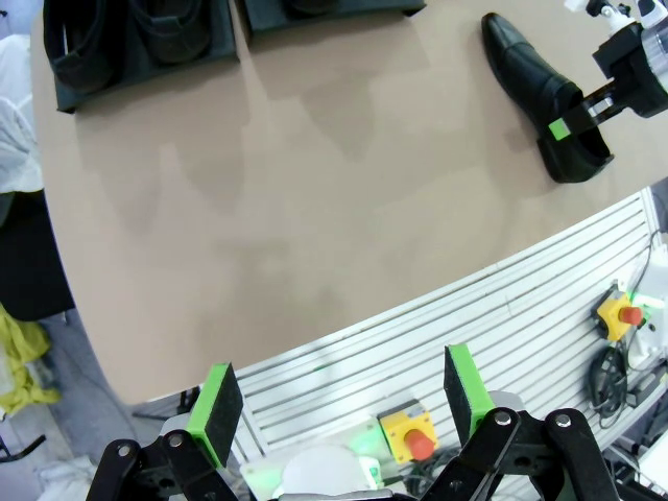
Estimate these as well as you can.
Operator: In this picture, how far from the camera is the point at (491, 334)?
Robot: 61.7 centimetres.
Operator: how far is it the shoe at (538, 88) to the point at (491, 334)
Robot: 41.2 centimetres.
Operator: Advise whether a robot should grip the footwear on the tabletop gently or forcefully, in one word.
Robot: Gently
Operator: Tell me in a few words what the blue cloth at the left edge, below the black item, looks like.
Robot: It's yellow, not blue, and crumpled.
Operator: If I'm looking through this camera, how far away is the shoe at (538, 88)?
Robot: 40.9 centimetres.
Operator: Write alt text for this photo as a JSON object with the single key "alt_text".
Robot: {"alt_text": "Overhead view of a tan tabletop with black shoes, one of them held by a robot gripper, and green-tipped gripper fingers in the foreground."}
